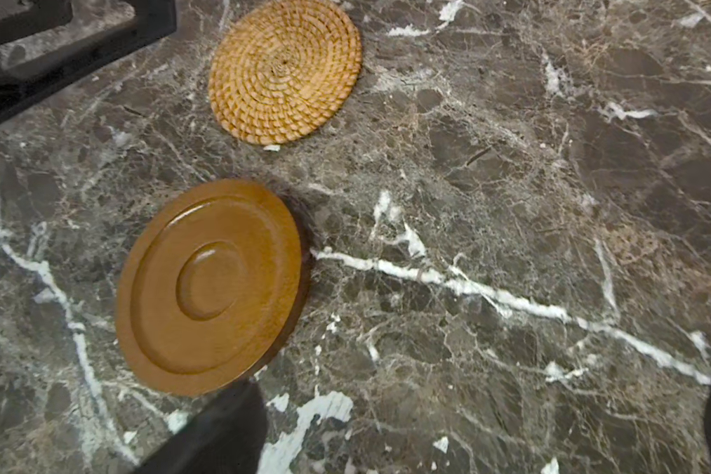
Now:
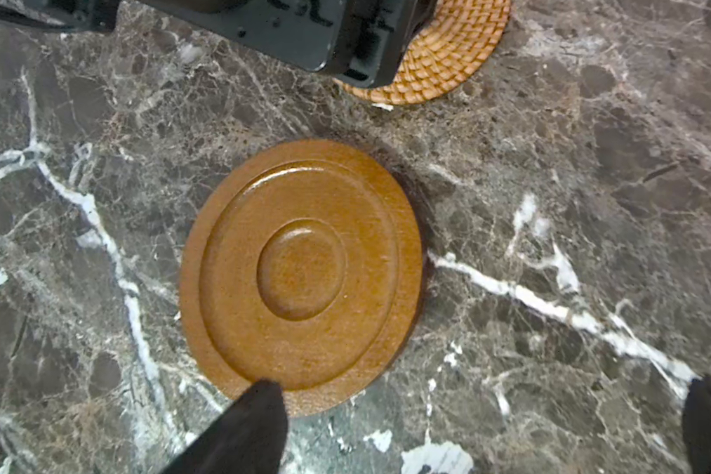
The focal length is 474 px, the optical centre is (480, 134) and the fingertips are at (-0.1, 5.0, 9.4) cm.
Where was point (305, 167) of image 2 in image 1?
[210, 202]
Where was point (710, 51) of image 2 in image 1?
[508, 63]
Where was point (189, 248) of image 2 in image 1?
[123, 282]
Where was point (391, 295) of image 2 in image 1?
[279, 284]
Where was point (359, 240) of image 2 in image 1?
[254, 249]
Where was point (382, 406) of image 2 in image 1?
[280, 376]
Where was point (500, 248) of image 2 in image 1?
[365, 235]
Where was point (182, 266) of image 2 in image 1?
[117, 298]
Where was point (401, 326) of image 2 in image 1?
[287, 305]
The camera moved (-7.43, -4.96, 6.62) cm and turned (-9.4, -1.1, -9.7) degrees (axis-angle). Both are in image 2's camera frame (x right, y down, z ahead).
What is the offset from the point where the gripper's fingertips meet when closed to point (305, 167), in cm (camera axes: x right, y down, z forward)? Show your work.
In image 1: (210, 202)
Lens distortion: small
With the camera's turn undone = (210, 202) rotated by (9.4, 1.1, 9.7) degrees = (222, 79)
Parallax in y = 79 − 167 = -88 px
Pixels from centre = 79 − 134 = -55 px
Depth = (focal length × move down − pixels from centre × move ahead) ÷ parallax = (474 × (-4.96) − (-55) × 6.62) ÷ (-88) = (-2351.04 − (-364.1)) ÷ (-88) = -1986.94 ÷ (-88) = 22.6 cm
Right of the camera = (x − centre x) × depth ÷ focal length = (305 − 480) × 22.6 ÷ 474 = -8.3 cm
Down from the camera = (y − centre y) × depth ÷ focal length = (167 − 134) × 22.6 ÷ 474 = 1.6 cm
Offset = (right, down, depth) − fingertips = (-8.3, 1.6, 22.6) − (-0.1, 5.0, 9.4) = (-8.2, -3.4, 13.2) cm
Between the fingers? no
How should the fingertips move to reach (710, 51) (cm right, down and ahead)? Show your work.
In image 1: (508, 63)
Lens distortion: small
With the camera's turn undone = (508, 63) rotated by (9.4, 1.1, 9.7) degrees = (537, -12)
Parallax in x = 537 − 710 = -173 px
Pixels from centre = 537 − 480 = 57 px
Depth = (focal length × move right − pixels from centre × move ahead) ÷ parallax = (474 × (-7.43) − 57 × 6.62) ÷ (-173) = (-3521.82 − 377.34) ÷ (-173) = -3899.16 ÷ (-173) = 22.5 cm
Right of the camera ≈ 10.9 cm
Down from the camera ≈ -3.7 cm
Offset = (right, down, depth) − fingertips = (10.9, -3.7, 22.5) − (-0.1, 5.0, 9.4) = (11.0, -8.7, 13.1) cm
Between the fingers? no
